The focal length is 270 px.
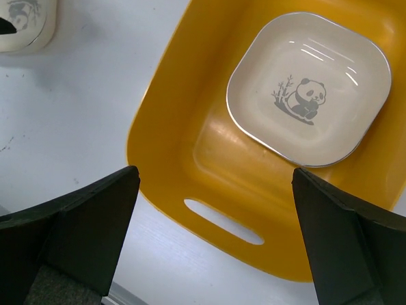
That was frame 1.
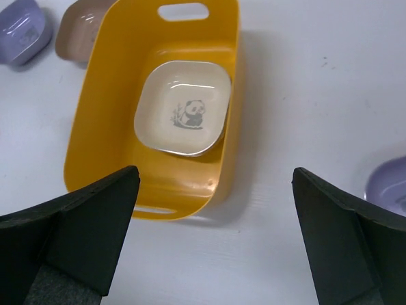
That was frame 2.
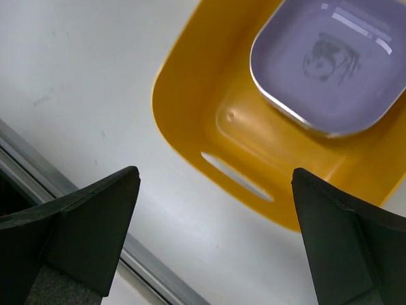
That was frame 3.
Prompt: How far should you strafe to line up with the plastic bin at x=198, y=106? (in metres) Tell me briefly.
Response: It comes to 0.03 m left.

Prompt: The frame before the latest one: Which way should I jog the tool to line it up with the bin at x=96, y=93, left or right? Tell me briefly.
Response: Left, judging by the image.

